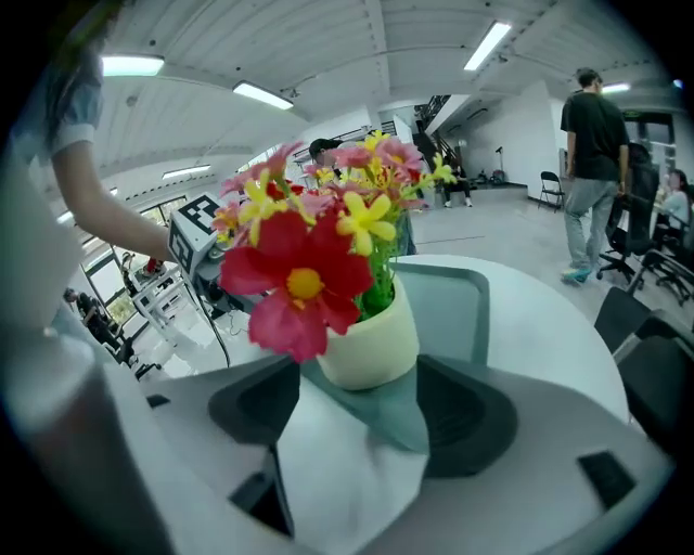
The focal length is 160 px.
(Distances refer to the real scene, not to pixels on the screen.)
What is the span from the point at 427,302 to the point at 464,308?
0.053 metres

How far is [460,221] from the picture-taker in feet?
7.806

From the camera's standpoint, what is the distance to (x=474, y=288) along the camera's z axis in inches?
8.71

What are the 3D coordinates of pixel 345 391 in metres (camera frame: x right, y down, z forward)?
(-0.008, 0.123, 0.152)

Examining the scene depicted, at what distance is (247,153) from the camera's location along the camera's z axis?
3.281 m

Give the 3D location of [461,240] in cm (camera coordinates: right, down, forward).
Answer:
(138.2, -46.0, 184.8)

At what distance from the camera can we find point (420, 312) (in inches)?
8.52

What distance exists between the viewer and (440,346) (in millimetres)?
163

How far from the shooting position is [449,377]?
6.4 centimetres

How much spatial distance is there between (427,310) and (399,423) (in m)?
0.147

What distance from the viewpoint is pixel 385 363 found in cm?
13.9

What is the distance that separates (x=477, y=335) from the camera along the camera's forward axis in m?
0.154

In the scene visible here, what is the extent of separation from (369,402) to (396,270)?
0.813 feet

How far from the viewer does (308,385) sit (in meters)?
0.167

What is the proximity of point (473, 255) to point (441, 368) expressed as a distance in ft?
6.285

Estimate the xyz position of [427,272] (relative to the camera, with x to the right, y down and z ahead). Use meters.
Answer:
(0.140, -0.006, 0.293)

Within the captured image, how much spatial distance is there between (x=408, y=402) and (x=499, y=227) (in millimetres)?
2907

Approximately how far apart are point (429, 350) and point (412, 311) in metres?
0.068
